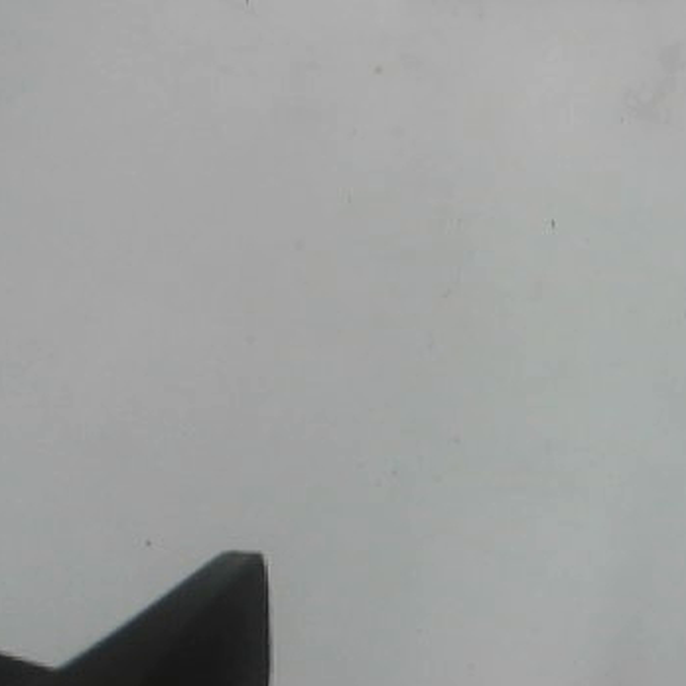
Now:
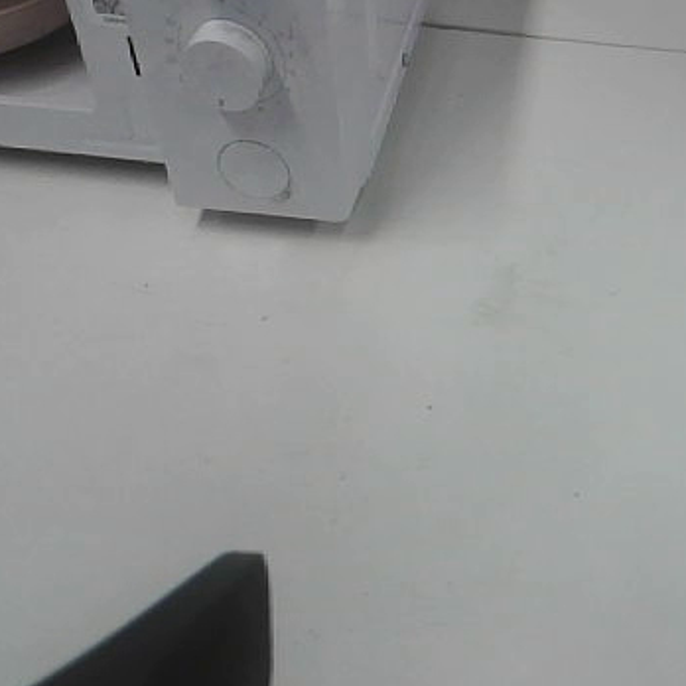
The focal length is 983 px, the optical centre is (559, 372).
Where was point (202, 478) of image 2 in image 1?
[291, 264]
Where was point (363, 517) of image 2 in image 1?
[462, 347]
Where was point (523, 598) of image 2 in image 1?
[622, 477]
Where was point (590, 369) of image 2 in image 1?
out of view
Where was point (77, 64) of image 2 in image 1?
out of view
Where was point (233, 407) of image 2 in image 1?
[332, 180]
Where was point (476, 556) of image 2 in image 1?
[578, 418]
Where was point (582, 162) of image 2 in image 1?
out of view
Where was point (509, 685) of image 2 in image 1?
[593, 573]
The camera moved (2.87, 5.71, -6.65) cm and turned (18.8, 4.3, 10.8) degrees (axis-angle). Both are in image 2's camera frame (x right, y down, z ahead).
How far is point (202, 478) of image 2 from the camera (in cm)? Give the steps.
Match in image 1: (291, 264)
Lens distortion: small
Without the rotation = (291, 264) rotated by (-18.8, -4.3, -10.8) degrees = (216, 653)
Shift in y = 653 − 478 = 175 px
Pixels from centre = 653 − 372 = 281 px
Depth = (focal length × move down − pixels from centre × move ahead) ÷ shift = (983 × 5.71 − 281 × (-6.65)) ÷ 175 = (5612.93 − (-1868.65)) ÷ 175 = 7481.58 ÷ 175 = 42.8 cm
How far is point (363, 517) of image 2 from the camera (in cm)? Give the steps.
Match in image 1: (462, 347)
Lens distortion: small
Without the rotation = (462, 347) rotated by (-18.8, -4.3, -10.8) degrees = (408, 706)
Shift in y = 706 − 517 = 189 px
Pixels from centre = 706 − 372 = 334 px
Depth = (focal length × move down − pixels from centre × move ahead) ÷ shift = (983 × 5.71 − 334 × (-6.65)) ÷ 189 = (5612.93 − (-2221.1)) ÷ 189 = 7834.03 ÷ 189 = 41.4 cm
